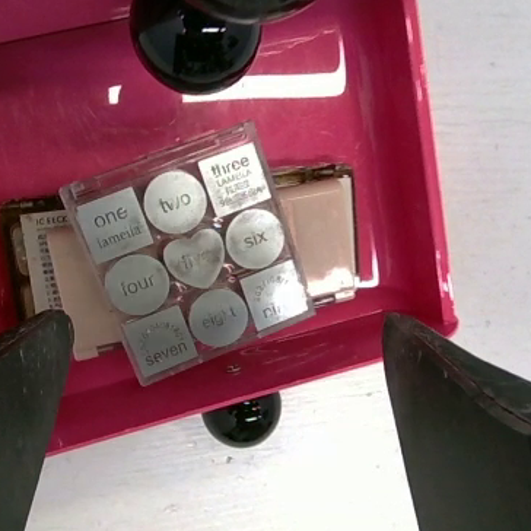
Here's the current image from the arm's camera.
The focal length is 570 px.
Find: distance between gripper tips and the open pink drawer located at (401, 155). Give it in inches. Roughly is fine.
~4 in
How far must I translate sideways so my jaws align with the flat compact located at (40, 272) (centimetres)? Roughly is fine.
left 7 cm
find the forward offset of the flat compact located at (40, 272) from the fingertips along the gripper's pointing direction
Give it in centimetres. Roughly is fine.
~4 cm
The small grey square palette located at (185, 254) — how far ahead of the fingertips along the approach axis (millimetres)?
~37 mm
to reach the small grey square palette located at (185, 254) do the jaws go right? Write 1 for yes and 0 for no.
0
